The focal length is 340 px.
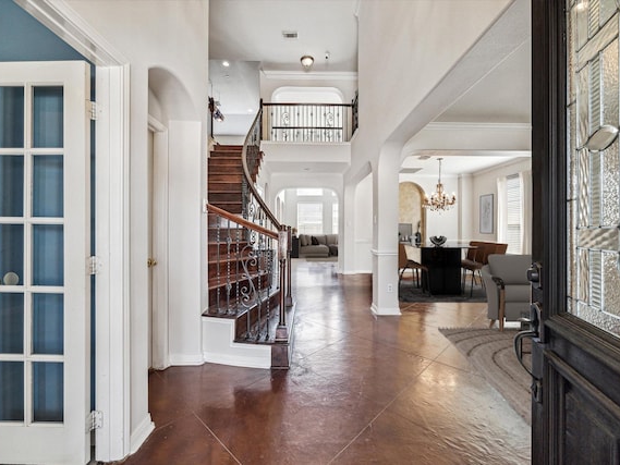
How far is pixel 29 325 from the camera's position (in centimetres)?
179

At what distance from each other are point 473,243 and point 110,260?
8563mm

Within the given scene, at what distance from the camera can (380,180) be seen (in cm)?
480

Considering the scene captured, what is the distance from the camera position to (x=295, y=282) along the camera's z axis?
756 cm

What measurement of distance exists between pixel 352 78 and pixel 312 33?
177 cm

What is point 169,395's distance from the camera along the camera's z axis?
2542 mm

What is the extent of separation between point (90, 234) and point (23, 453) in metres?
1.19

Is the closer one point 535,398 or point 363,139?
point 535,398

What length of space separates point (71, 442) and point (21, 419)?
31 centimetres

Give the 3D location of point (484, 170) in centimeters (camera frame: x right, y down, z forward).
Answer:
(502, -179, 972)

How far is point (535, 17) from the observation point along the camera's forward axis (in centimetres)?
113

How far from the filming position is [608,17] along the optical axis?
0.86 meters

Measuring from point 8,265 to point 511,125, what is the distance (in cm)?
652

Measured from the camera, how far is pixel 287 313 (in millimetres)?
4400

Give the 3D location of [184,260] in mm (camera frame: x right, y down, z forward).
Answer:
(-1119, 254, 3068)

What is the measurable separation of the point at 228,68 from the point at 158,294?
716 cm

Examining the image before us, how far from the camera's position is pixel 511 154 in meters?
5.96

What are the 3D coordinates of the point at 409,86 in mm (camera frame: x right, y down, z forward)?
(967, -1421, 3300)

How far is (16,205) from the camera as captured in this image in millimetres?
1812

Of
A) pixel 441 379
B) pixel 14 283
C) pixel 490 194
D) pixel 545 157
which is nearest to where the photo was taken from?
pixel 545 157

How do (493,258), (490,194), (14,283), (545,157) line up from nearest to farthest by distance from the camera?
(545,157) < (14,283) < (493,258) < (490,194)

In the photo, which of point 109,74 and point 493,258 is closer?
point 109,74

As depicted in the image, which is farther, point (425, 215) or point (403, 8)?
point (425, 215)
